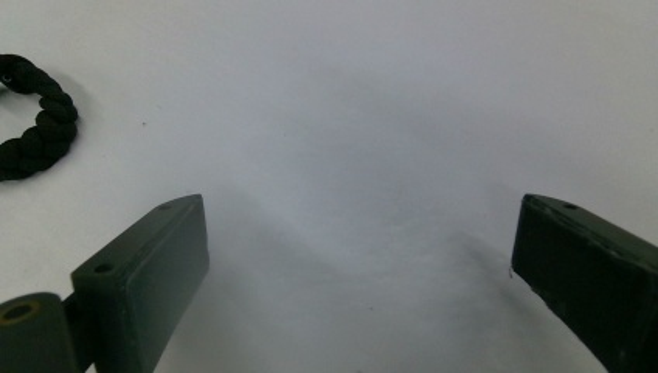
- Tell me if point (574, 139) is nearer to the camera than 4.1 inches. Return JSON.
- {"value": false}
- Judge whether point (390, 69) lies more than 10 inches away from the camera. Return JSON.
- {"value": false}
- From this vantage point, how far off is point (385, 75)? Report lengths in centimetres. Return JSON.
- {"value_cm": 14.3}
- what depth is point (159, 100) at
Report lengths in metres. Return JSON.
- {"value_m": 0.136}
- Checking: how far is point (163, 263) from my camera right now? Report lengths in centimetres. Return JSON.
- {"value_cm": 6.6}
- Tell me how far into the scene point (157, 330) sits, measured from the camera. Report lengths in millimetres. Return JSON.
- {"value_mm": 65}
